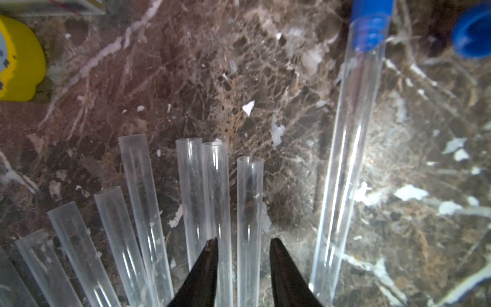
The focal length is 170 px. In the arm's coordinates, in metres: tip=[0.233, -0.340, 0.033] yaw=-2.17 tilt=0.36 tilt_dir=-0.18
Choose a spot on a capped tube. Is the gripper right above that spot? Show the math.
Capped tube: pixel (348, 159)
Spot straight below the gripper: (246, 226)
Offset right in the picture ≈ 0.058 m
Offset up in the picture ≈ 0.044 m
Picture right, in the arm's axes = (cos(yaw), sin(yaw)) = (cos(-2.17), sin(-2.17)) = (-0.564, -0.826)
Picture up, in the arm's axes = (-sin(yaw), cos(yaw)) = (0.826, -0.564)
Move = offset right × picture right + offset up × picture up = 0.058 × (-0.564, -0.826) + 0.044 × (0.826, -0.564) = (0.004, -0.073) m
Goal = tip + move = (0.233, -0.340) + (0.004, -0.073) = (0.237, -0.413) m
Length of the move = √(0.004² + (-0.073)²) = 0.073 m
Lined up (within 0.02 m)? 0.073 ≥ 0.02, so no
